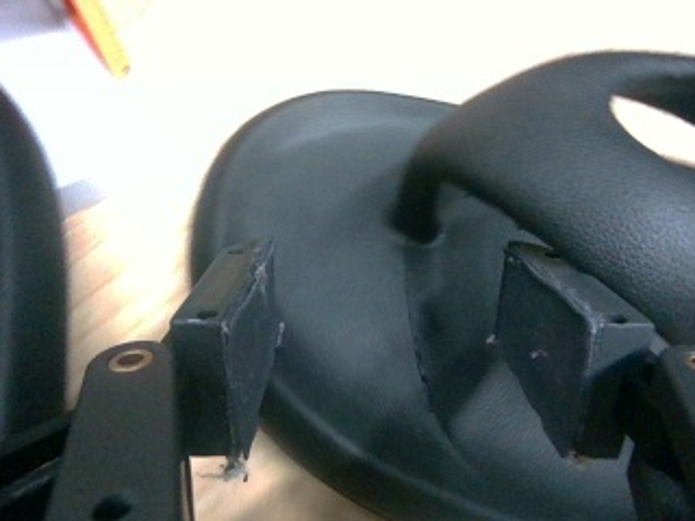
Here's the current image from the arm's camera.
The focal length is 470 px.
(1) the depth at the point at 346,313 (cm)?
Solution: 11.8
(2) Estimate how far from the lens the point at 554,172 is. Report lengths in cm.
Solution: 8.0
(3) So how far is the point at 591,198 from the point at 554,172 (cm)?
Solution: 0.7
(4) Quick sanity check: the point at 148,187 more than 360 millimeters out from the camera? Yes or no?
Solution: no
